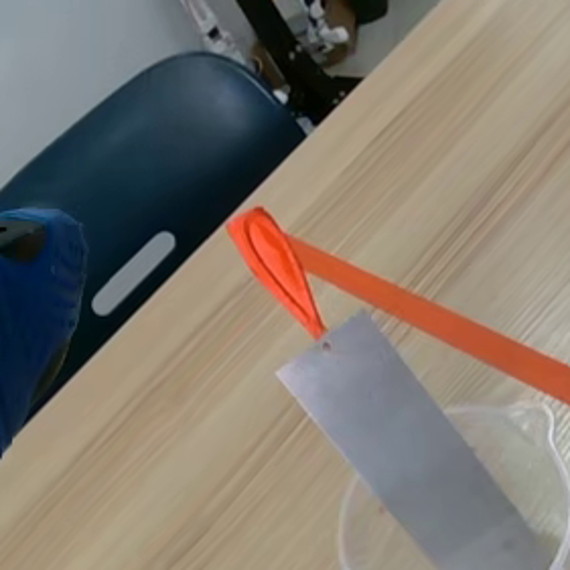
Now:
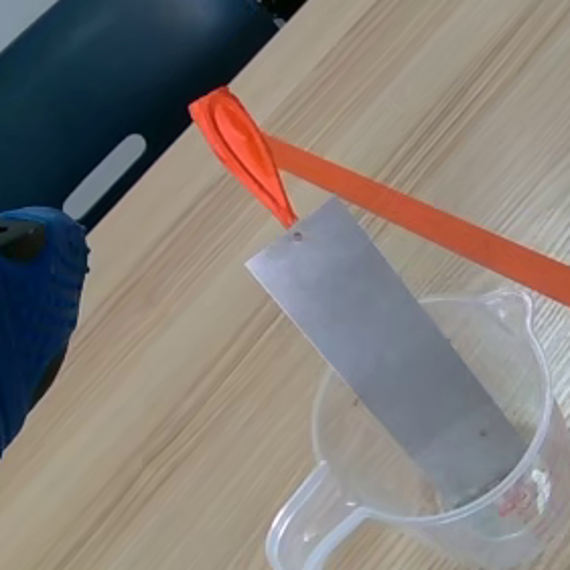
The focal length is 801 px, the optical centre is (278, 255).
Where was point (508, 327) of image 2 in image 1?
[530, 438]
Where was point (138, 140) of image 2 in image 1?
[168, 238]
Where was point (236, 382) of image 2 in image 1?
[261, 484]
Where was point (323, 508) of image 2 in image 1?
out of view
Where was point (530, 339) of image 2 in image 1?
[552, 451]
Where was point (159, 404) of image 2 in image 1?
[184, 504]
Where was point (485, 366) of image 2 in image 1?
[509, 476]
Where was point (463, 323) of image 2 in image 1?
[487, 434]
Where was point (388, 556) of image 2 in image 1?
out of view
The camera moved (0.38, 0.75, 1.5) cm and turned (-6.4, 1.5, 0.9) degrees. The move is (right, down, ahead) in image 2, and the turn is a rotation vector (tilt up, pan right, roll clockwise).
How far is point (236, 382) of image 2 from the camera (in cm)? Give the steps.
Same point in image 1: (261, 484)
Lens distortion: small
Corrected for the turn = (261, 484) rotated by (6.4, -1.5, -0.9) degrees = (243, 390)
Disparity in y = 390 - 382 = 8 px, too small to triangulate
Depth by eye ≈ 46.4 cm
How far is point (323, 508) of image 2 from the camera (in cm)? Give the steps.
Same point in image 1: out of view, so can't triangulate
Depth by eye ≈ 30.0 cm
